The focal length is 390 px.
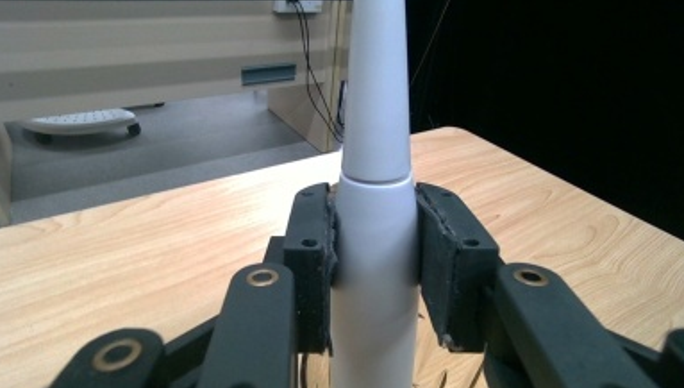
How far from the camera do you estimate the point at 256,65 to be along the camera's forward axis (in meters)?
1.317

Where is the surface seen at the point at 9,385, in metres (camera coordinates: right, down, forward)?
(-0.182, 0.105, 0.205)

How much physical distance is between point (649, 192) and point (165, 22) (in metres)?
1.355

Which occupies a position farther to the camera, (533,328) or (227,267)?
(227,267)

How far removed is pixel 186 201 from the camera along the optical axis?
356 mm

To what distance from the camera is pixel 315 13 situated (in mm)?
1338

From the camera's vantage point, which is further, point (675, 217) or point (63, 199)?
point (63, 199)

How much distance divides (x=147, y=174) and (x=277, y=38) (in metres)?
0.674

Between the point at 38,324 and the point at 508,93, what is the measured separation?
1260mm

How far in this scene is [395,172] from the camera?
0.090 m

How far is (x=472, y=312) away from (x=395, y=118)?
4.4cm

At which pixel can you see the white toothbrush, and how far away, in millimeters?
[375,249], 91 millimeters

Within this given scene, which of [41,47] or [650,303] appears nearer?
[650,303]

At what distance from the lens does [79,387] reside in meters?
0.049

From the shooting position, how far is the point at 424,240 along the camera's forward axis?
0.311 ft

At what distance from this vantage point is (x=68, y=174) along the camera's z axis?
1.333 m

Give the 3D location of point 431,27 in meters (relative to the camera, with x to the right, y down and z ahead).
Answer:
(0.279, -0.521, 1.218)

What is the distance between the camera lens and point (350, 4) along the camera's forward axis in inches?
53.92
